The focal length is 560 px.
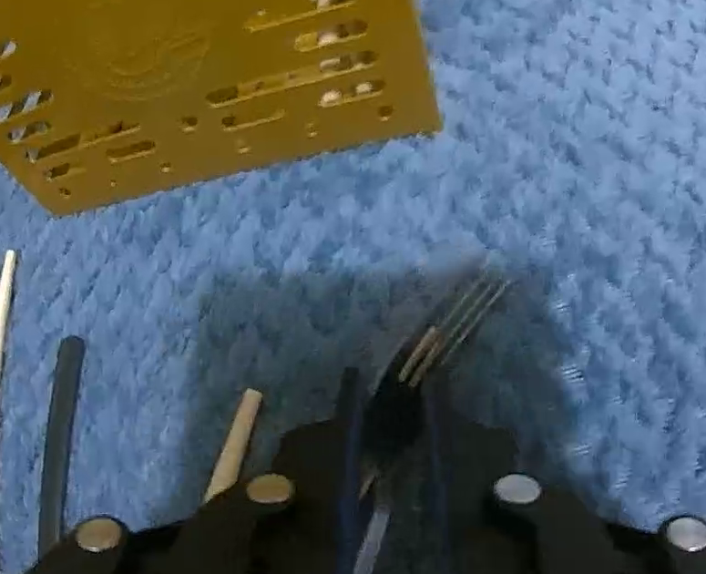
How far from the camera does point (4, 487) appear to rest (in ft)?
0.495

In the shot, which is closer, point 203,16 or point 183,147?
point 203,16

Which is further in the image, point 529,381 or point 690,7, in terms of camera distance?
point 690,7

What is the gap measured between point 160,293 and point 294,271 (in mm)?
45

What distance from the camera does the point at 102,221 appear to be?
0.189 meters

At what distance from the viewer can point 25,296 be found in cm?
18.4

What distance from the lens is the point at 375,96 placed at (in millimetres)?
154

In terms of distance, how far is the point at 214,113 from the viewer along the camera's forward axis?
6.15 inches

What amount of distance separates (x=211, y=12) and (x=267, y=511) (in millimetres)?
114

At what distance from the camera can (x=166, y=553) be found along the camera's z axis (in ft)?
0.249

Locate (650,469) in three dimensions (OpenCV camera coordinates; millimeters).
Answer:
(65, 42, 108)

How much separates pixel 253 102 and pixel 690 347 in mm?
134

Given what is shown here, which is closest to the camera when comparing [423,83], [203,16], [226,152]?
[203,16]

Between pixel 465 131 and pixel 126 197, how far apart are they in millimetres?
120

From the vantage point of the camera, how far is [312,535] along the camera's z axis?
7.7 centimetres

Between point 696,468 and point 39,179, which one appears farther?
point 39,179

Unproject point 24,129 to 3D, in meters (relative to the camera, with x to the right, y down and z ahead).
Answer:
(-0.112, -0.050, 0.160)

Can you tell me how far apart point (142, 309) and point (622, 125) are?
0.156 meters

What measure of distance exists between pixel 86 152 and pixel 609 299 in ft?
0.536

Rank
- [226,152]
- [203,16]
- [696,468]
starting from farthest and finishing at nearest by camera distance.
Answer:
[226,152] > [203,16] > [696,468]

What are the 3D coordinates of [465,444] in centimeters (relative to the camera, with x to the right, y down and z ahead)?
(1.9, 2.8, 9.5)

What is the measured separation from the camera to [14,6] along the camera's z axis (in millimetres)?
115

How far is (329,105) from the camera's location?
0.156 m
